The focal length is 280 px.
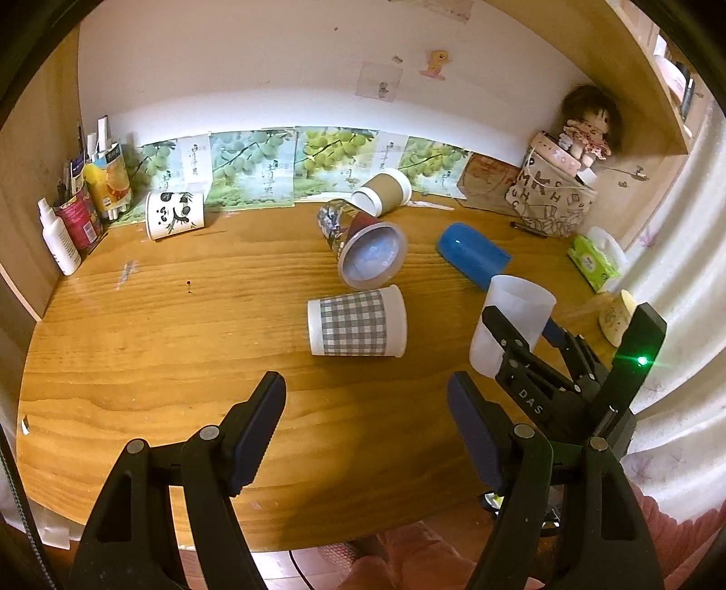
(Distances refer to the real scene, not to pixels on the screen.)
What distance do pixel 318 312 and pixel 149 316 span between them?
0.210 m

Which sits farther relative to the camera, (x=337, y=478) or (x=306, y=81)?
(x=306, y=81)

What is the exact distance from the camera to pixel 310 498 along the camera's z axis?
0.192m

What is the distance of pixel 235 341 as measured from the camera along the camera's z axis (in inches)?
10.50

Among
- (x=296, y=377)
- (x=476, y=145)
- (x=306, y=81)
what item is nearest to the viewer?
(x=296, y=377)

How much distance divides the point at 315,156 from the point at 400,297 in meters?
0.368

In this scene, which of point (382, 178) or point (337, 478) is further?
point (382, 178)

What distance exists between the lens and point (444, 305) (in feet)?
1.170

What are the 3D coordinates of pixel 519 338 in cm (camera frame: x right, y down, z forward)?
(11.9, 2.6, 19.0)

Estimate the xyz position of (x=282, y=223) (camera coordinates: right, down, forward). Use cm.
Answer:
(-12.2, -12.0, 39.3)

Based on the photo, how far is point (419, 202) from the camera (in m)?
0.513

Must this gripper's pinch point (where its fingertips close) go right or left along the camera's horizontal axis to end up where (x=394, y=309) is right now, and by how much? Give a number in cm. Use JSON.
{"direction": "right", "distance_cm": 2.6}

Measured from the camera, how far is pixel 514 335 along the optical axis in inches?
7.60

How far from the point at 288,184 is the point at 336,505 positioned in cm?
48.2

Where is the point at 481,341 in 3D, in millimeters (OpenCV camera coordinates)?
(105, 33, 235)

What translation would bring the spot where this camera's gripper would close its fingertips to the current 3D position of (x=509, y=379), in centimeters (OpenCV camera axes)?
(10.0, 1.7, 3.8)

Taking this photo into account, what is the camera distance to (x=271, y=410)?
0.315 feet

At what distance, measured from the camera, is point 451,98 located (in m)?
0.411

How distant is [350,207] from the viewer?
13.21 inches

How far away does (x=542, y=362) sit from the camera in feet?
0.562

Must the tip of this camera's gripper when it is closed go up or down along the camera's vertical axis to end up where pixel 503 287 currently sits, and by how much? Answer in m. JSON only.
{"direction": "up", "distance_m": 0.049}

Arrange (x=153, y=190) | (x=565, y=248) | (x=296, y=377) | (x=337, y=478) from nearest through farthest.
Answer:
(x=337, y=478)
(x=296, y=377)
(x=153, y=190)
(x=565, y=248)

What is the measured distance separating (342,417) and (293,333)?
0.102 metres

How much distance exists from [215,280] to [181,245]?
0.313 ft

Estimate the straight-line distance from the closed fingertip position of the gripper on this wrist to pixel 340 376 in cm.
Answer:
14.6

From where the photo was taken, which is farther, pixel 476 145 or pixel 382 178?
pixel 476 145

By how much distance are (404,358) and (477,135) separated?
501mm
